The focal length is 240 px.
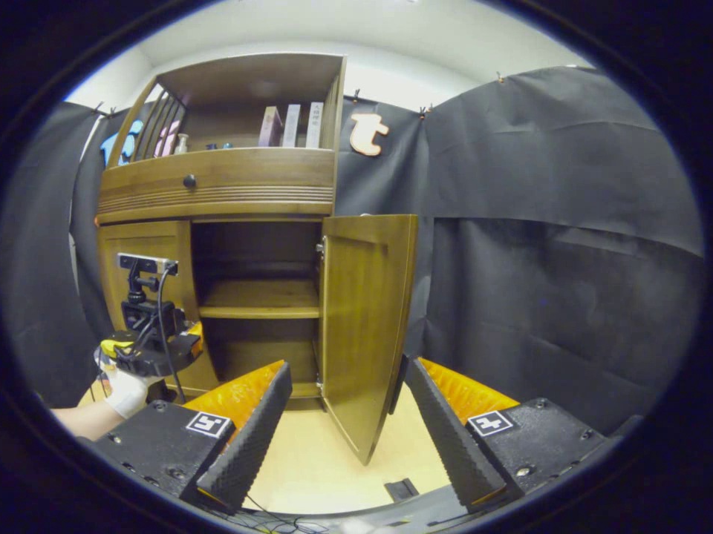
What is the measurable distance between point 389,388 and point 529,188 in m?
0.73

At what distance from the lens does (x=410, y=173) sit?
108.4 centimetres

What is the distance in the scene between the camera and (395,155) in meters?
1.04

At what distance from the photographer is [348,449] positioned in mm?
419

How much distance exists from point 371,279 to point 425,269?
0.98 meters

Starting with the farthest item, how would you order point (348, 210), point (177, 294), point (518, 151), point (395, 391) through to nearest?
1. point (348, 210)
2. point (518, 151)
3. point (177, 294)
4. point (395, 391)

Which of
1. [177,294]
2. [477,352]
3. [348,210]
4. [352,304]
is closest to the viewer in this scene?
[352,304]

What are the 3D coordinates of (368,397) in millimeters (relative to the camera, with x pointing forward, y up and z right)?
(258, -186, 16)

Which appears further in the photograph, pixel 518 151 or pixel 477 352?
pixel 477 352

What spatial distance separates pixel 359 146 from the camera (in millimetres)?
971

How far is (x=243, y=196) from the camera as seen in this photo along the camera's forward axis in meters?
0.39

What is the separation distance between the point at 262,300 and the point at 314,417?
412 millimetres

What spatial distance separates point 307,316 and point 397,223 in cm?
36.7

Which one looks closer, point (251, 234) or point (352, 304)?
point (352, 304)

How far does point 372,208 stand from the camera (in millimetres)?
1052

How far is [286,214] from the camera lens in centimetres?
42.4

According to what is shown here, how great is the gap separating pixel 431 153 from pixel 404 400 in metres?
1.24

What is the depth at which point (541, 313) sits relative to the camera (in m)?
0.54

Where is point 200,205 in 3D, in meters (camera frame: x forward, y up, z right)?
(0.364, 0.135, -0.292)

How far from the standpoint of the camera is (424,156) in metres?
1.08

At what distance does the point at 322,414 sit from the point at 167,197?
0.73 meters

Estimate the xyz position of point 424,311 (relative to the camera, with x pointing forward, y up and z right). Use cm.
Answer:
(118.8, -26.1, 35.8)
